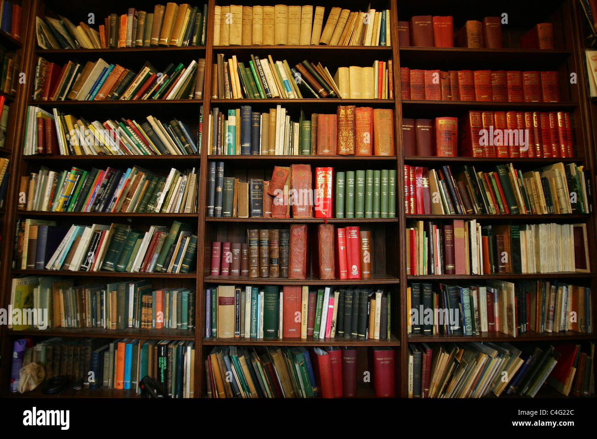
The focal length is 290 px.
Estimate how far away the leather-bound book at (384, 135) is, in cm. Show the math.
Opposite edges: (382, 108), (384, 155)
True size: about 27.8 cm
Apparent size = sqrt((384 - 382)^2 + (155 - 108)^2) = 47 px
Distance from the camera = focal length * true size / apparent size = 290 * 27.8 / 47 = 171.5 cm
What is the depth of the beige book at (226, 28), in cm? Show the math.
Opposite edges: (226, 5), (224, 45)
True size: about 24.1 cm
Apparent size = sqrt((226 - 224)^2 + (45 - 5)^2) = 40 px
Distance from the camera = focal length * true size / apparent size = 290 * 24.1 / 40 = 174.7 cm
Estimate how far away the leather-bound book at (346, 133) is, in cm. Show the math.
Opposite edges: (346, 105), (346, 155)
True size: about 29.1 cm
Apparent size = 155 - 105 = 50 px
Distance from the camera = focal length * true size / apparent size = 290 * 29.1 / 50 = 168.8 cm
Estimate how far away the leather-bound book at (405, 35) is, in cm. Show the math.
Opposite edges: (403, 20), (404, 46)
True size: about 16.0 cm
Apparent size = sqrt((404 - 403)^2 + (46 - 20)^2) = 26 px
Distance from the camera = focal length * true size / apparent size = 290 * 16.0 / 26 = 178.5 cm
